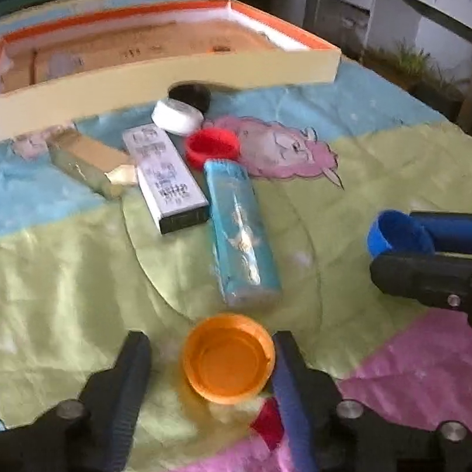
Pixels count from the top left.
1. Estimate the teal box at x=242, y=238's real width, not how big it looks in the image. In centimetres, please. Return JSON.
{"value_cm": 2}
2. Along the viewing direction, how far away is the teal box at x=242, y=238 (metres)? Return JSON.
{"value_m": 0.15}
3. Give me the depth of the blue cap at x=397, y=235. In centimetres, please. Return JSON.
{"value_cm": 14}
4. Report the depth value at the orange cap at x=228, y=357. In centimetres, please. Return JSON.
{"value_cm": 12}
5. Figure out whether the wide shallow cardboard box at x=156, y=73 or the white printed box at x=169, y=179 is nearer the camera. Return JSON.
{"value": "white printed box"}
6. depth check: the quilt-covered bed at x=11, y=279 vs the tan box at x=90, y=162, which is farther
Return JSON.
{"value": "tan box"}
